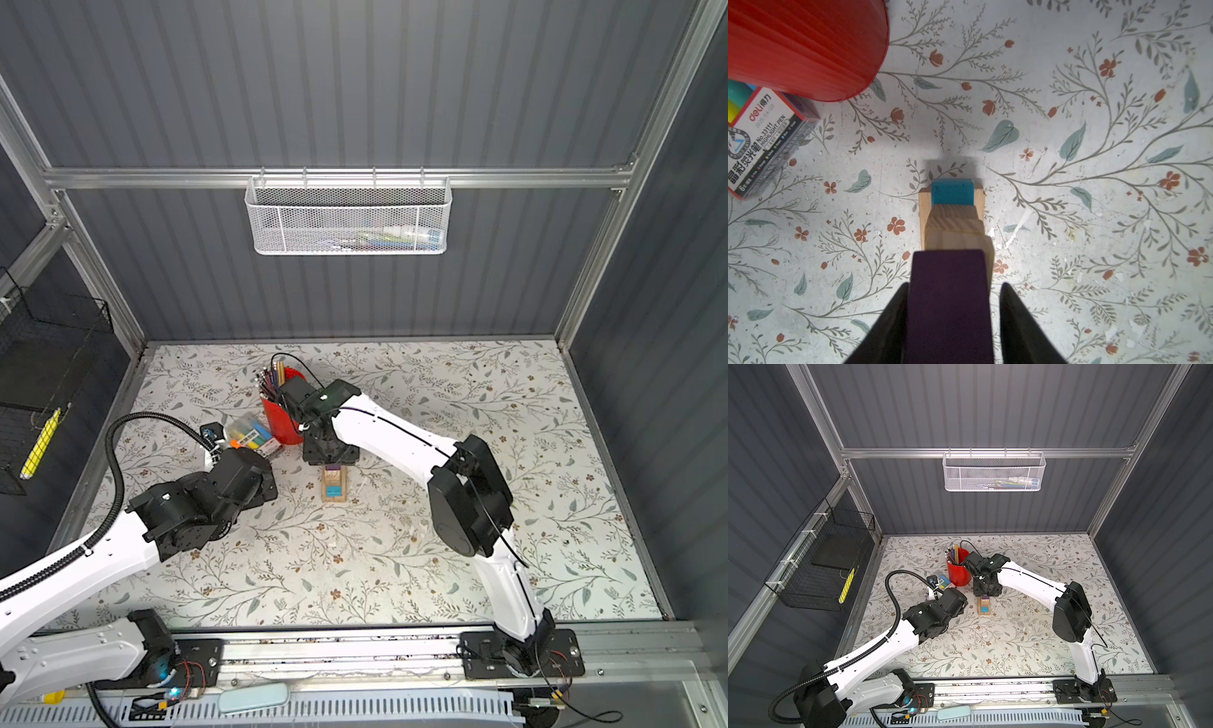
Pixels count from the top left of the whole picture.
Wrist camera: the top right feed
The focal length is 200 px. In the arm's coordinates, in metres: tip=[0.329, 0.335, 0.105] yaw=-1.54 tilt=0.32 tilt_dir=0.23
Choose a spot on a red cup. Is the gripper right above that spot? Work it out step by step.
Red cup: pixel (779, 47)
Spot straight below the gripper: (953, 294)
Offset right in the image ≈ -0.079 m
Offset up in the image ≈ 0.104 m
Image right, in the arm's axes = (cos(yaw), sin(yaw)) = (cos(-1.54), sin(-1.54)) = (0.031, -1.000)
Image up, in the arm's axes = (-sin(yaw), cos(yaw)) = (1.000, 0.031)
Move = offset right · image right + offset up · image up = -0.079 · (0.031, -1.000) + 0.104 · (1.000, 0.031) = (0.102, 0.082) m
New position = tip + move = (0.329, 0.335) + (0.102, 0.082) = (0.431, 0.417) m
Length of the move = √(0.102² + 0.082²) = 0.131 m
Lined up (within 0.02 m)? 0.131 ≥ 0.02, so no
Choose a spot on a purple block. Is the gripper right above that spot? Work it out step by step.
Purple block: pixel (949, 299)
Spot straight below the gripper: (953, 294)
Offset right in the image ≈ -0.001 m
Offset up in the image ≈ 0.013 m (measured parallel to the ground, though from here the point appears below the landing spot)
Image right, in the arm's axes = (cos(yaw), sin(yaw)) = (cos(-1.54), sin(-1.54)) = (0.031, -1.000)
Image up, in the arm's axes = (-sin(yaw), cos(yaw)) = (1.000, 0.031)
Move = offset right · image right + offset up · image up = -0.001 · (0.031, -1.000) + 0.013 · (1.000, 0.031) = (0.013, 0.001) m
New position = tip + move = (0.329, 0.335) + (0.013, 0.001) = (0.342, 0.336) m
Length of the move = √(0.013² + 0.001²) = 0.013 m
Lined up (within 0.02 m)? 0.013 < 0.02, so yes
